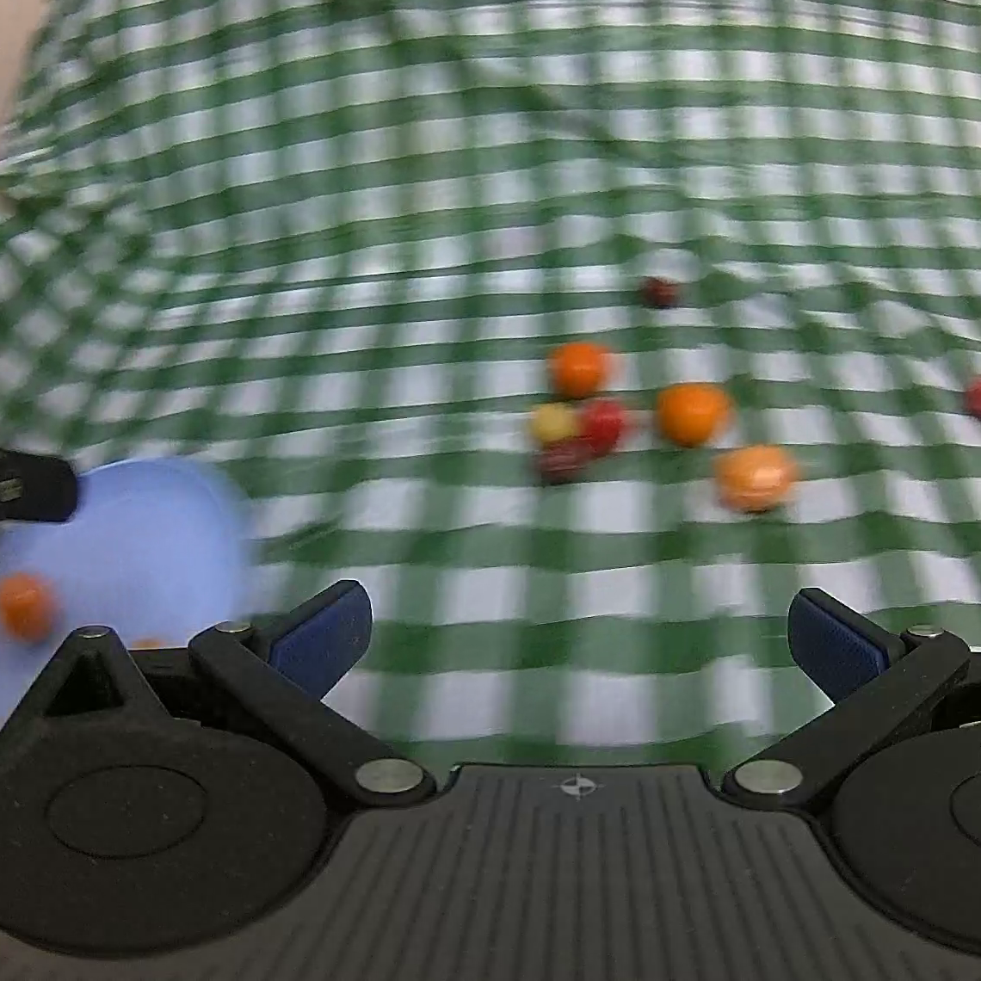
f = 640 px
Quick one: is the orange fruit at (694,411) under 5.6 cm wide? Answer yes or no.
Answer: yes
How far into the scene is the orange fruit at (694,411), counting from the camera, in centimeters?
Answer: Close to 35 cm.
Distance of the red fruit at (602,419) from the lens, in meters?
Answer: Somewhere near 0.34 m.
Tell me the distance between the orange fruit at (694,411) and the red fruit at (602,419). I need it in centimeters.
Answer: About 5 cm.
